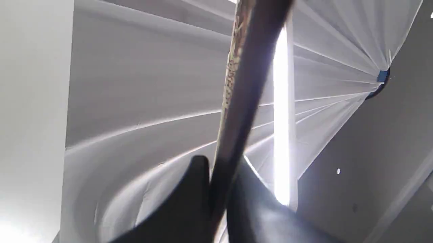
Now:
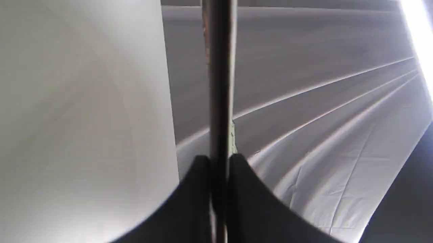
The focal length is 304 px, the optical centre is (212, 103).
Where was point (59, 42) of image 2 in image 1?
out of view
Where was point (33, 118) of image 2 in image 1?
out of view
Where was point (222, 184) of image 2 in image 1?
on the gripper
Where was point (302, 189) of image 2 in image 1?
hidden
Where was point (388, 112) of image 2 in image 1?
hidden
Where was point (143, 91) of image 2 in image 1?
[34, 81]
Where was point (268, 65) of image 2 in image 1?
[187, 81]
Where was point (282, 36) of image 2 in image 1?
[204, 56]
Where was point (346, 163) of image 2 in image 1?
hidden
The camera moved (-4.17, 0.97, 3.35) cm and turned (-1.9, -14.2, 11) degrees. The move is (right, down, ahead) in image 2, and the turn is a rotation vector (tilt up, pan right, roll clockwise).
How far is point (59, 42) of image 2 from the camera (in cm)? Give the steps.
Match in image 1: out of view, so can't triangulate
Depth by eye ≈ 28.4 cm
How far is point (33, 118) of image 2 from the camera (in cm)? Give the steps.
Match in image 1: out of view, so can't triangulate
Depth by eye ≈ 26.1 cm
